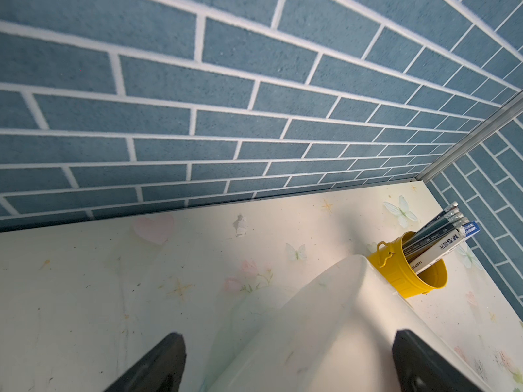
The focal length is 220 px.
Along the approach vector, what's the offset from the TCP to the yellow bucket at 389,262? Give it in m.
0.228 m.

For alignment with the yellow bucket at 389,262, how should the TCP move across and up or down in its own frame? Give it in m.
0.167 m right, then 0.150 m down.

